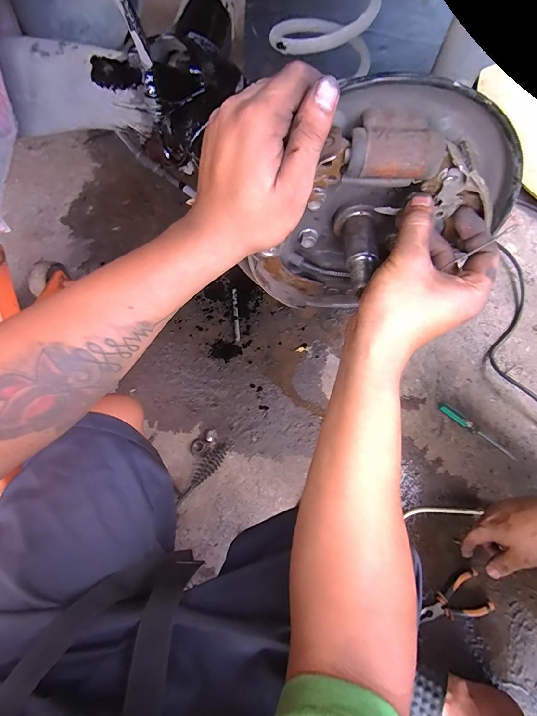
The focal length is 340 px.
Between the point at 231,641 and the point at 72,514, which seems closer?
the point at 231,641

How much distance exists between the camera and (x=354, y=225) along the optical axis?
0.287 m

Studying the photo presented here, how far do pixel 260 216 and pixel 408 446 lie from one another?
0.642m

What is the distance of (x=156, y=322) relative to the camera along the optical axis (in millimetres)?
238

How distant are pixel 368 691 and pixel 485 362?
0.754 metres

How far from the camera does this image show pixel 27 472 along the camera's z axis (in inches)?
15.40

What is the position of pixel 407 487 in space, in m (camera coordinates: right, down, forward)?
(0.282, 0.262, 0.680)

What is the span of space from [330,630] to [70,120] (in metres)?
0.519

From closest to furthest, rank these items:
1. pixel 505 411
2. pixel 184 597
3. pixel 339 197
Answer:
1. pixel 339 197
2. pixel 184 597
3. pixel 505 411

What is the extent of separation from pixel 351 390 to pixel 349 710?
18.6cm

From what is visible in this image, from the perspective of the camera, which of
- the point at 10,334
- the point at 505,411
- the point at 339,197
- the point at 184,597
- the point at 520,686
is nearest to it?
the point at 10,334

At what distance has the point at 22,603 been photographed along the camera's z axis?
0.323 meters

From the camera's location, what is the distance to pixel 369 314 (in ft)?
0.793

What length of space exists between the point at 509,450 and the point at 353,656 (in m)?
0.676

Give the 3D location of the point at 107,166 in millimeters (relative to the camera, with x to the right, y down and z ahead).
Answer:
(-485, -574, 1010)

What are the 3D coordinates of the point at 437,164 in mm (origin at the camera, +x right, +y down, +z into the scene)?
(109, -125, 218)

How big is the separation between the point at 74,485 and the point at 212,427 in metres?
0.367

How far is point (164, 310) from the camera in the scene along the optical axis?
236mm

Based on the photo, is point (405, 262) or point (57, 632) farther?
point (57, 632)

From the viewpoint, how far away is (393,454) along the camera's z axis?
0.784 ft

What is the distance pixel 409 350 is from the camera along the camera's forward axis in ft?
0.798

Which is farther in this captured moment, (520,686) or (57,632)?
(520,686)

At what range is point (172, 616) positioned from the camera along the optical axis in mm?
318
